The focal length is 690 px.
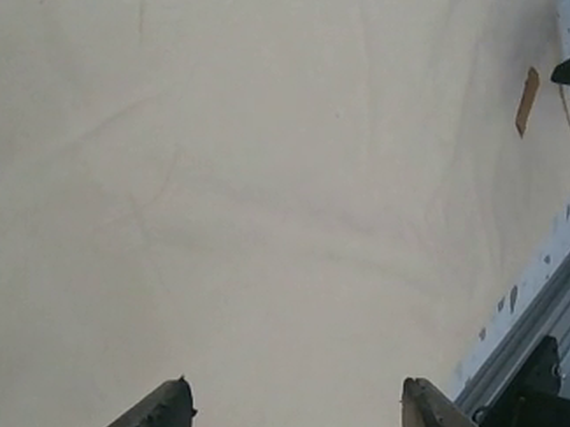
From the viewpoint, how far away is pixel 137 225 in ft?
0.982

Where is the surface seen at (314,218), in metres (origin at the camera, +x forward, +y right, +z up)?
(0.385, 0.017, -0.003)

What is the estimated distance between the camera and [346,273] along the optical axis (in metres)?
0.411

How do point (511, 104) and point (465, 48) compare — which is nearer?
point (465, 48)

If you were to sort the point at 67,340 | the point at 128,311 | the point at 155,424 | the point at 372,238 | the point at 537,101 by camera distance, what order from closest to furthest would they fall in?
the point at 155,424 < the point at 67,340 < the point at 128,311 < the point at 372,238 < the point at 537,101

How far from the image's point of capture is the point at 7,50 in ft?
0.839

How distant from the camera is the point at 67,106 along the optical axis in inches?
10.74

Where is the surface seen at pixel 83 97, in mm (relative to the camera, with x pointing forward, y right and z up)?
(278, -78, 45)

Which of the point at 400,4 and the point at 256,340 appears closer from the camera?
the point at 256,340

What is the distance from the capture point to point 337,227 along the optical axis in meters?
0.401

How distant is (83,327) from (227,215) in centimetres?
8.9

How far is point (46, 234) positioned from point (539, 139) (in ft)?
1.556

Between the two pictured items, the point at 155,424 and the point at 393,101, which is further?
the point at 393,101

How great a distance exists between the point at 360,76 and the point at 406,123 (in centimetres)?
5.6

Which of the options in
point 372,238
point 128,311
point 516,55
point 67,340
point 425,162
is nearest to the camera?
point 67,340

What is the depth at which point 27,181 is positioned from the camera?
10.31 inches

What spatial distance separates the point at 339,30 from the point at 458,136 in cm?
15.3

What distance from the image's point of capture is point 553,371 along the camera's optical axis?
2.183ft

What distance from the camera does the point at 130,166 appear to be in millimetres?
295

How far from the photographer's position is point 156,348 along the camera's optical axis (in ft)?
1.016

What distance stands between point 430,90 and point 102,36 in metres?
0.251

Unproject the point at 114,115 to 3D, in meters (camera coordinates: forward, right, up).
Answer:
(0.288, -0.069, 0.039)

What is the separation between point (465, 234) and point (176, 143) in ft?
0.928
